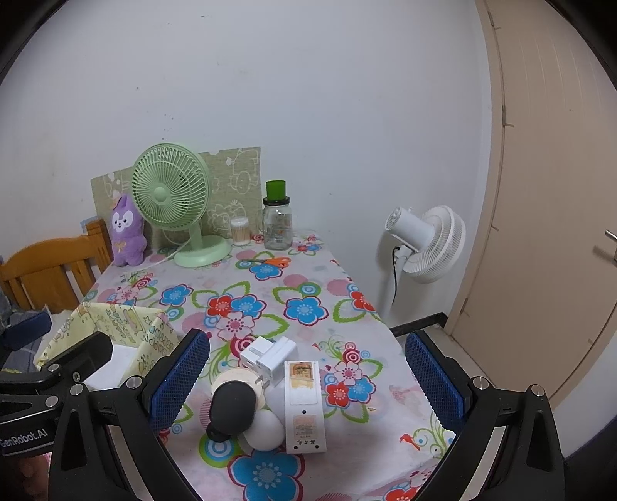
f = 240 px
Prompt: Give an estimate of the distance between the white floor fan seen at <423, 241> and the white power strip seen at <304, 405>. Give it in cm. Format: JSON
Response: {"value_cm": 66.0}

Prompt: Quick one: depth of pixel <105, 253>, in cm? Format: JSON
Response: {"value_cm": 59.0}

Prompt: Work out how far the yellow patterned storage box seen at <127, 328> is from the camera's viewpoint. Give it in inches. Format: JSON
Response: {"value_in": 11.4}

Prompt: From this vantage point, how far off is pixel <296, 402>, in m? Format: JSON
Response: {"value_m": 0.242}

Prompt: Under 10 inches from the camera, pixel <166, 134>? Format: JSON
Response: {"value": false}

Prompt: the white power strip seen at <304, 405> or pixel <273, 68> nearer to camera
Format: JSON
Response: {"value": "white power strip seen at <304, 405>"}

